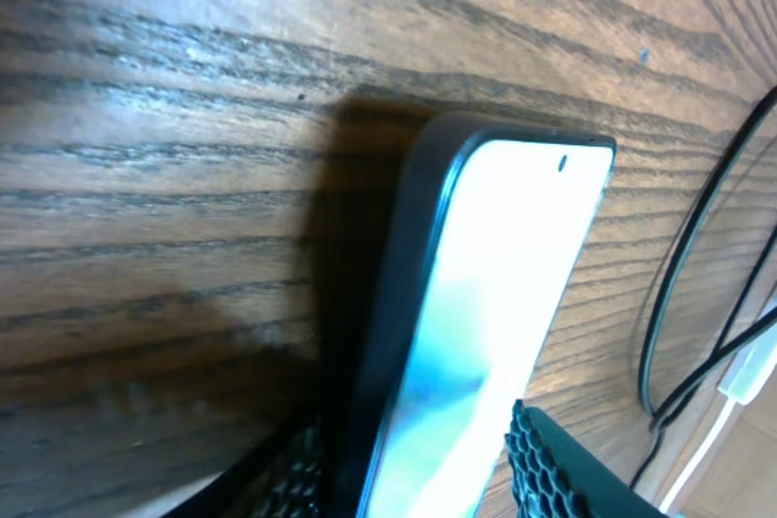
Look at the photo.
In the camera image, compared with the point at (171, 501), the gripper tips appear higher.
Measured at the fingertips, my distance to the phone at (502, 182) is 2.1 in.
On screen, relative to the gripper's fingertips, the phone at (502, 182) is higher.
